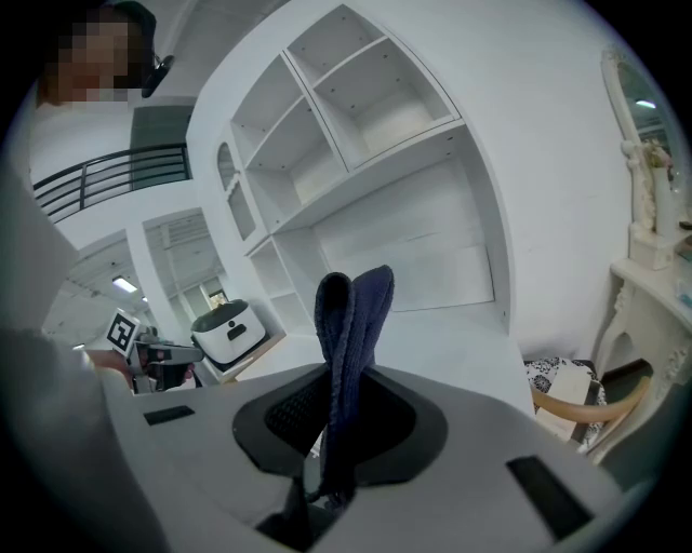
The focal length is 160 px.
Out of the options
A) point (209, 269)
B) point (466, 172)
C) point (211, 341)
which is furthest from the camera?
point (209, 269)

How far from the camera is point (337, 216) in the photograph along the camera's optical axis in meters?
0.707

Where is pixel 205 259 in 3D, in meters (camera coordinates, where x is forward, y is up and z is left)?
(3.644, 0.593, 3.841)

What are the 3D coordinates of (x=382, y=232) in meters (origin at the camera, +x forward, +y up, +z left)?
(0.639, 0.197, -0.144)

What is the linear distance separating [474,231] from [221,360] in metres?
1.687

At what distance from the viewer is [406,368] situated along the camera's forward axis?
390 mm

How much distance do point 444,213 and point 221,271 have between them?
6.785 meters

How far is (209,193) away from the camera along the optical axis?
1287mm

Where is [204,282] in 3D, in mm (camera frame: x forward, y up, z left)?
(5185, -40, 5498)

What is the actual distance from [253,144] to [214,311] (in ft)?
3.874

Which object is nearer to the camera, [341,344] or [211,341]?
[341,344]

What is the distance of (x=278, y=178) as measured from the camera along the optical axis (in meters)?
0.676

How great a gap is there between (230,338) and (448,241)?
149.4 cm

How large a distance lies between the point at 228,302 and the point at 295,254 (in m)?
0.938

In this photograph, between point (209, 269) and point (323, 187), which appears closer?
point (323, 187)

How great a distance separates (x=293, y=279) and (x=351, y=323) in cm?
62.4

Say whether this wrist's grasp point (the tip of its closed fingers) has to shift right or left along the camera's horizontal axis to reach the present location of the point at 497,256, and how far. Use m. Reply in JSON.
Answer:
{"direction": "right", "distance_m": 0.405}

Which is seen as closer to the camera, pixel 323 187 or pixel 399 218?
pixel 399 218

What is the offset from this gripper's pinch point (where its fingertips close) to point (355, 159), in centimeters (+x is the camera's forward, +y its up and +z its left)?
(27.1, 38.0, -3.0)

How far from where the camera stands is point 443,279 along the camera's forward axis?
0.554m

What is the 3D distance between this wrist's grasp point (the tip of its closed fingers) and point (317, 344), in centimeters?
63.1

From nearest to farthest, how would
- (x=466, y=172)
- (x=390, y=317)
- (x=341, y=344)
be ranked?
1. (x=341, y=344)
2. (x=466, y=172)
3. (x=390, y=317)

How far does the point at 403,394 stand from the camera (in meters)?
0.060

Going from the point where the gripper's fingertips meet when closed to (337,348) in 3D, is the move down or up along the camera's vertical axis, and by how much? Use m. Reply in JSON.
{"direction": "up", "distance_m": 0.018}

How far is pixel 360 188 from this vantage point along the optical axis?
1.607ft

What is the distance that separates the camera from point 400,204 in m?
0.557

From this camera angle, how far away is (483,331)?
37.6 centimetres
